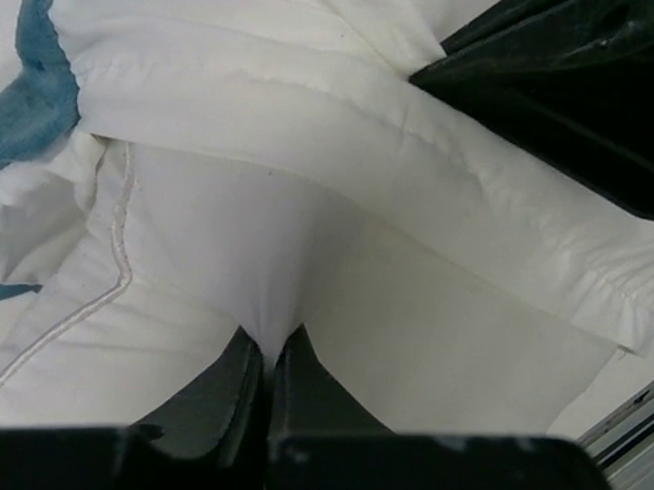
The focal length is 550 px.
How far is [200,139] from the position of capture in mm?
155

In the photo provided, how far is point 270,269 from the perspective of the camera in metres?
0.151

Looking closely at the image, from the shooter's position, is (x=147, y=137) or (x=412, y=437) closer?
(x=412, y=437)

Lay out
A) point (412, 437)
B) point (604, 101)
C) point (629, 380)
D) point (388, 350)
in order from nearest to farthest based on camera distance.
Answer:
point (412, 437) < point (604, 101) < point (388, 350) < point (629, 380)

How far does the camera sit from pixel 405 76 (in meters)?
0.165

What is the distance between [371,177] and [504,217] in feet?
0.183

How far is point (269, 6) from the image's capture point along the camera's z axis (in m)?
0.157

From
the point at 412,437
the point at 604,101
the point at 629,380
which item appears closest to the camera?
the point at 412,437

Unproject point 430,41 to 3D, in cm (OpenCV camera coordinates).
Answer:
(3.0, -5.9, 16.3)

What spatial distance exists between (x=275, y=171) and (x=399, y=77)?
4.7 centimetres

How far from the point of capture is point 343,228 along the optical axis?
0.163 m

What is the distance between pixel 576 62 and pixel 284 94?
0.234ft

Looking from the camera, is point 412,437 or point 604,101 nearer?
point 412,437

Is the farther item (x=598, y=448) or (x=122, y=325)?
(x=598, y=448)

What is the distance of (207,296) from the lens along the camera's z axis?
0.530 feet

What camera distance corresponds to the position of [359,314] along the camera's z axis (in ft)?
0.580

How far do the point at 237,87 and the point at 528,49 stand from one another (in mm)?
74

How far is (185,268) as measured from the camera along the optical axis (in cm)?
16.3

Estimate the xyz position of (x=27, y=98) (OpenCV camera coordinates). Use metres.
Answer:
(-0.106, -0.052, 0.190)

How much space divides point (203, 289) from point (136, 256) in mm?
26

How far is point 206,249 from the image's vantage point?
0.159 meters

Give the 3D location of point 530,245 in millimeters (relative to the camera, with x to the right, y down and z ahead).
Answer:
(71, 0, 198)

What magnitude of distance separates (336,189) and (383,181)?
0.049 ft
